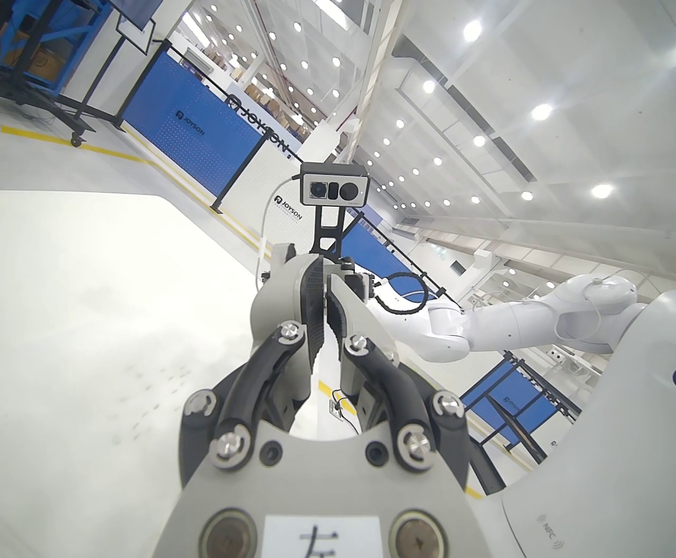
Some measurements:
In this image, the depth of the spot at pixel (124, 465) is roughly 8.1 inches.
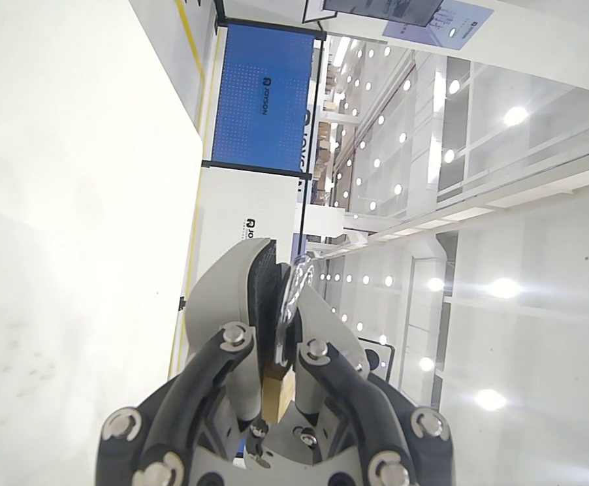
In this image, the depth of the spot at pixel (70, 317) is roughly 10.7 inches.
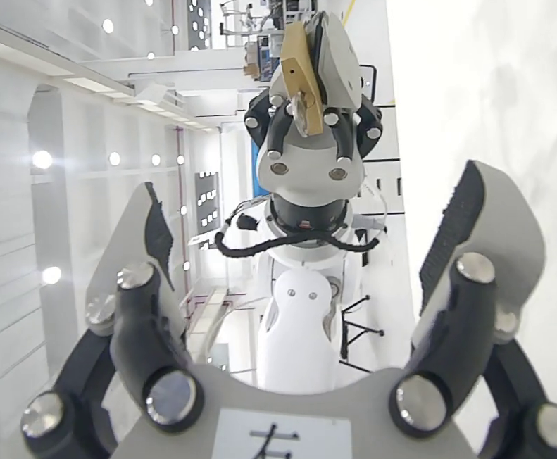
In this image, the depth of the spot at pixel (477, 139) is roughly 13.0 inches.
